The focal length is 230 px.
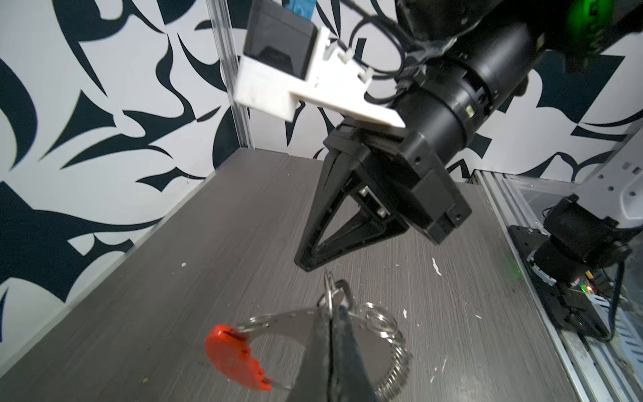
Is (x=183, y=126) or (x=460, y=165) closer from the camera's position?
(x=183, y=126)

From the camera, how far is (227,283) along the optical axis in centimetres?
39.2

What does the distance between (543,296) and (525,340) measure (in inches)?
3.54

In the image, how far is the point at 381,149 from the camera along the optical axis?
0.122 meters

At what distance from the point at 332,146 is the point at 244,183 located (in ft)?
1.566

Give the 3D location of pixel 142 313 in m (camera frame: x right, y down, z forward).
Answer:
(-0.270, 0.159, 0.357)

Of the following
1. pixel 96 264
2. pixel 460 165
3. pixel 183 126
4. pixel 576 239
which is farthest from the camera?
pixel 460 165

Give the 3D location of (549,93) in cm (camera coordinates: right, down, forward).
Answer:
(53.2, -23.5, 49.2)

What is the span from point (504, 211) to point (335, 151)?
560mm

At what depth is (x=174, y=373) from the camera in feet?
0.996

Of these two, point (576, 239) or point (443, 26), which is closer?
point (443, 26)

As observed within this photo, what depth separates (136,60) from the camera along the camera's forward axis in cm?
42.0

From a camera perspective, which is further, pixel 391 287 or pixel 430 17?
pixel 391 287

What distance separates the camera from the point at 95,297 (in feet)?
1.231

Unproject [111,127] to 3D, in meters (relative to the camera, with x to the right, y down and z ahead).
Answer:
(-0.369, -0.121, 0.404)

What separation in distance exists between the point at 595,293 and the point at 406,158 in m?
0.530

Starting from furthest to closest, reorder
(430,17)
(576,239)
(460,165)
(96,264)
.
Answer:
(460,165)
(96,264)
(576,239)
(430,17)

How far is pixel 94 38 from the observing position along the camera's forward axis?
35.8 cm

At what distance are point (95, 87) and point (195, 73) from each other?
0.719 ft

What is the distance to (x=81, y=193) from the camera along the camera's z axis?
0.381m

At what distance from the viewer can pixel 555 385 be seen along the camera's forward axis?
0.289 metres

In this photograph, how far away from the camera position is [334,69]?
0.117 m

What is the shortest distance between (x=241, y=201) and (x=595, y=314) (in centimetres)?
67.1
